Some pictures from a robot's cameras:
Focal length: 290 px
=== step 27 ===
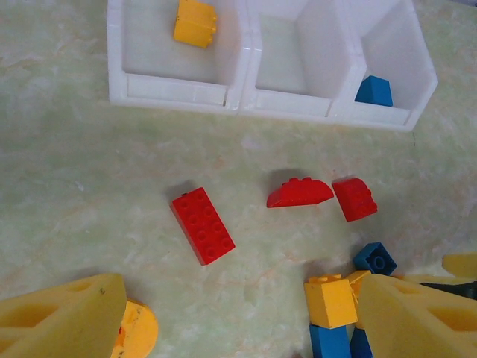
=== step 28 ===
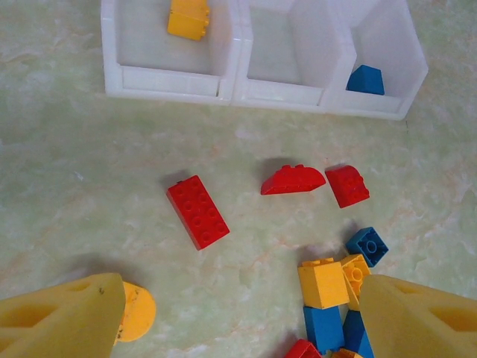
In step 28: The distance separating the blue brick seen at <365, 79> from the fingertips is 14 in.
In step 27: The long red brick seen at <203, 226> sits 10 in from the camera.
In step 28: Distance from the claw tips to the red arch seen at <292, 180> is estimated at 8 in.
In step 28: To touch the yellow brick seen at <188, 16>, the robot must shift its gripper 2 in to the left, 3 in up and 12 in forward.
